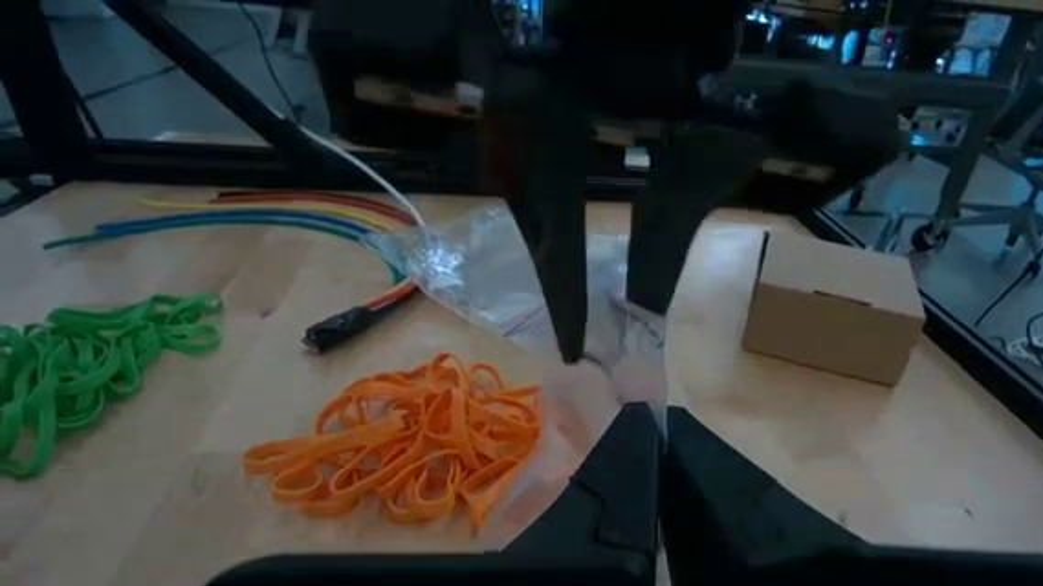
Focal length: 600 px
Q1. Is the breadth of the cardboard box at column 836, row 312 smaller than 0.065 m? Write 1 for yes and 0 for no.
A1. 0

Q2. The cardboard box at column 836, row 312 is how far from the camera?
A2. roughly 0.375 m

